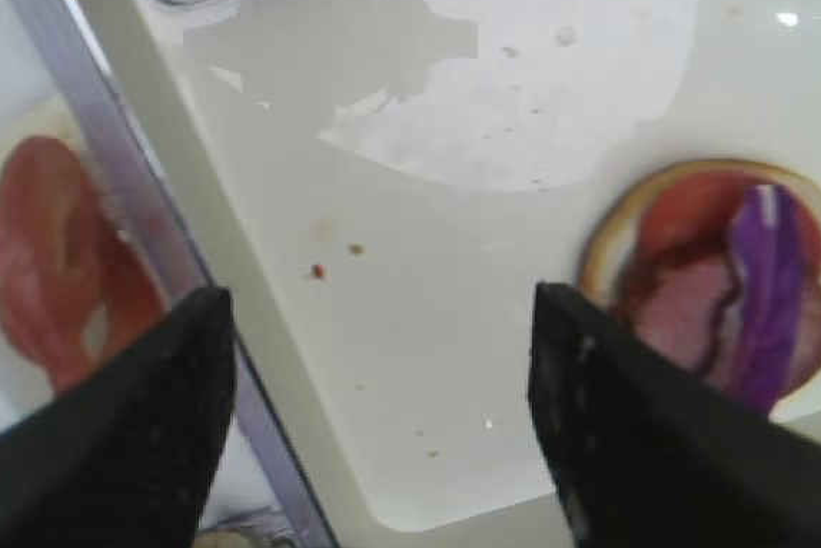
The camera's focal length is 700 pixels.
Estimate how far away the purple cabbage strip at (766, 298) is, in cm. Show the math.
True span ≈ 1.7 cm
Edges: (741, 298), (799, 299)
Span in pixels = sqrt((799 - 741)^2 + (299 - 298)^2) = 58 px
Distance = focal length * true span / span in pixels = 700 * 1.7 / 58 = 20.5 cm
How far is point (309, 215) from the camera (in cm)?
22.8
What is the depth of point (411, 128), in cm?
22.0
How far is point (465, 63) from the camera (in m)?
0.214
